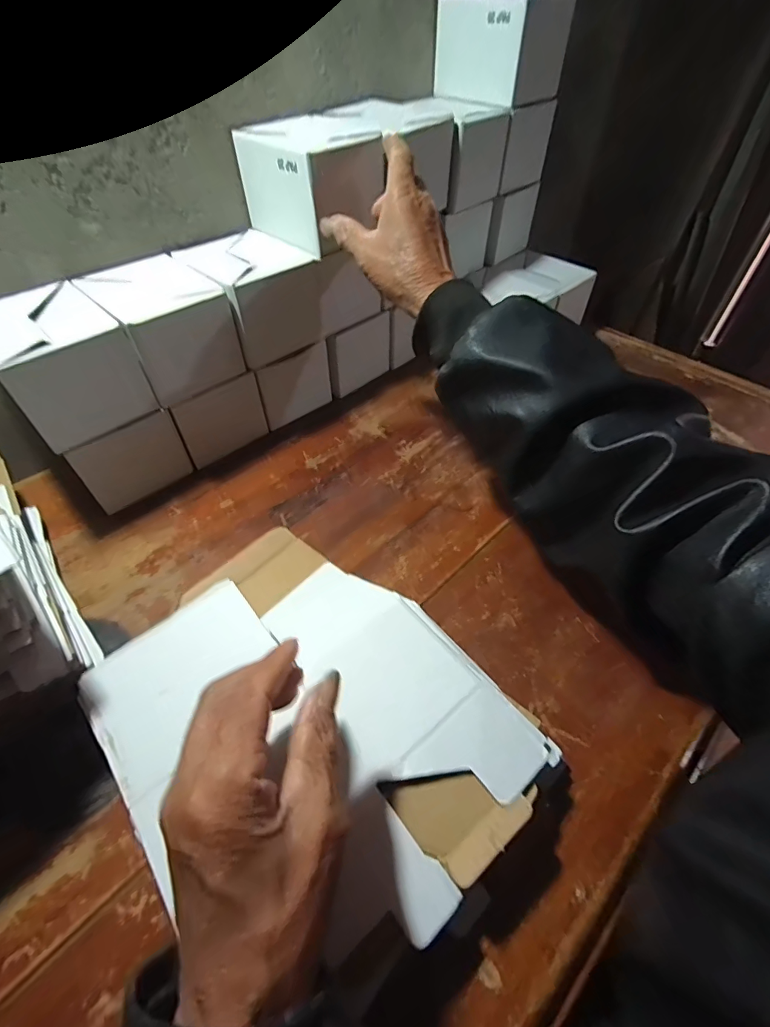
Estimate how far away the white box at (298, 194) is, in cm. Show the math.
Opposite edges: (241, 184), (383, 184)
Real size ≈ 14.3 cm
Size in pixels = 383 − 241 = 142 px
Focal length ≈ 450 px
Depth = focal length × real size / size in pixels = 450 × 14.3 / 142 = 45.3 cm
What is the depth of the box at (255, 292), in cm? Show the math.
Opposite edges: (224, 238), (301, 350)
Real size ≈ 14.2 cm
Size in pixels = √((301 − 224)² + (350 − 238)²) = 136 px
Depth = focal length × real size / size in pixels = 450 × 14.2 / 136 = 47.0 cm
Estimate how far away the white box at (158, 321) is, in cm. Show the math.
Opposite edges: (130, 262), (219, 385)
Real size ≈ 14.4 cm
Size in pixels = √((219 − 130)² + (385 − 262)²) = 152 px
Depth = focal length × real size / size in pixels = 450 × 14.4 / 152 = 42.6 cm
